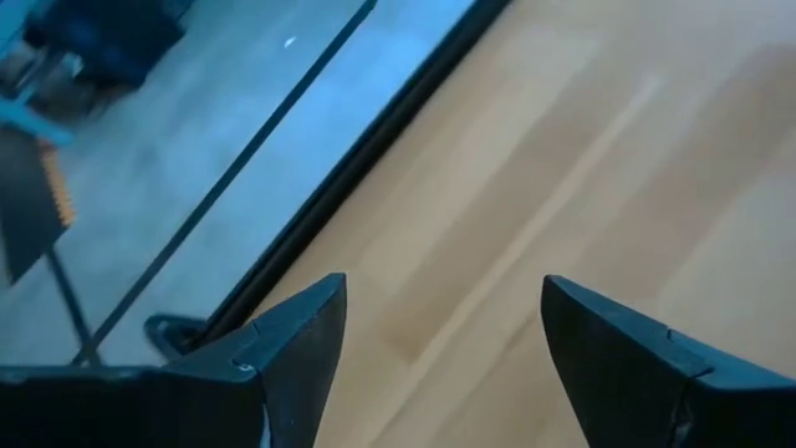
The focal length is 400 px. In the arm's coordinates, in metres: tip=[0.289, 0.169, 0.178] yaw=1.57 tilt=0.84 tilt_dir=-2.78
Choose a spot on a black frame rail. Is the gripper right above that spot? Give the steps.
Black frame rail: pixel (361, 162)
Where the gripper would land: (522, 364)
Gap right in the image ≈ -0.118 m
Gap up in the image ≈ 0.177 m
Image right, in the arm's axes = (cos(yaw), sin(yaw)) = (cos(1.57), sin(1.57)) = (0.001, 1.000)
Image up, in the arm's axes = (-sin(yaw), cos(yaw)) = (-1.000, 0.001)
Move = gap right * image right + gap up * image up = -0.118 * (0.001, 1.000) + 0.177 * (-1.000, 0.001) = (-0.177, -0.118) m
Target = tip + move = (0.289, 0.169) + (-0.177, -0.118) = (0.112, 0.051) m
Length of the move = sqrt((-0.177)^2 + (-0.118)^2) = 0.213 m
Lined up (within 0.02 m)? 0.213 >= 0.02, so no
